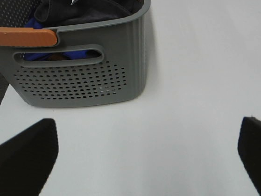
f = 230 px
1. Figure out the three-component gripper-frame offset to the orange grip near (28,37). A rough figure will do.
Should be 0.14 m to the left, 0.01 m up and 0.18 m forward.
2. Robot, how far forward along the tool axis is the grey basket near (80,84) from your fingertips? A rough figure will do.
Looks like 0.24 m.
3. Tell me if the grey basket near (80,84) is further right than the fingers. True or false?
False.
